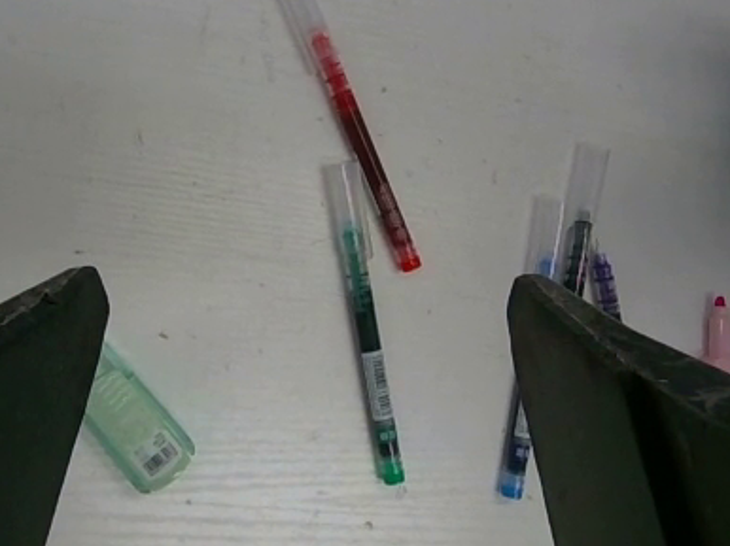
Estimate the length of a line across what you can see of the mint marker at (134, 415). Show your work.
True size ~ 2.8 cm
Edges: (101, 443), (156, 397)
Size in the image = sqrt((156 - 101)**2 + (443 - 397)**2) = 72 px
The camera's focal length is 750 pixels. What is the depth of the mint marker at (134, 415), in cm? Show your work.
Distance from the camera = focal length * true size / size in the image = 750 * 2.8 / 72 = 29.2 cm
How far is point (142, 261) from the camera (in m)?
0.300
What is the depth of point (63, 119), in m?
0.295
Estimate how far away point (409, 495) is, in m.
0.328
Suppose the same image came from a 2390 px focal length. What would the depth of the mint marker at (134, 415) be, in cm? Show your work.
Distance from the camera = focal length * true size / size in the image = 2390 * 2.8 / 72 = 92.9 cm
